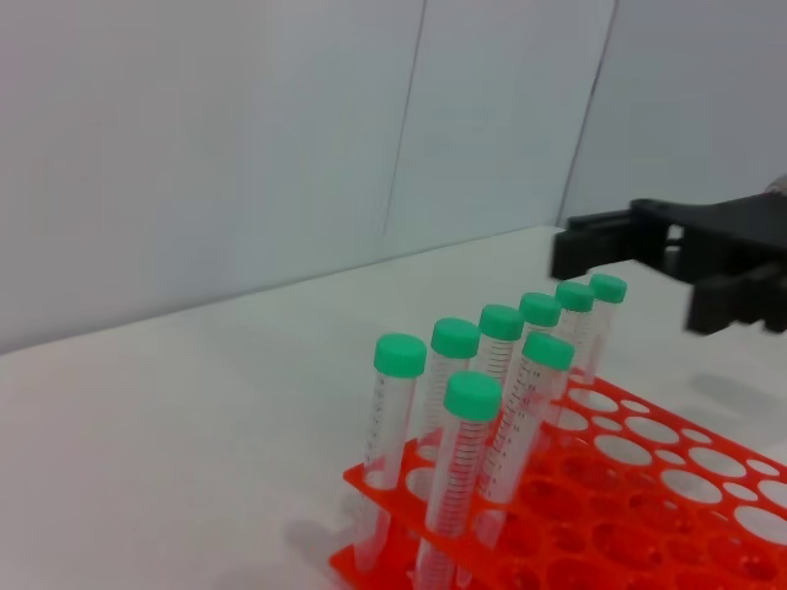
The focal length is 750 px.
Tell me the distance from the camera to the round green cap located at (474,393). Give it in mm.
From the viewpoint of this photo, the round green cap located at (474,393) is 276 mm away.
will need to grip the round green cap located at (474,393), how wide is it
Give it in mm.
The width of the round green cap located at (474,393) is 20 mm.
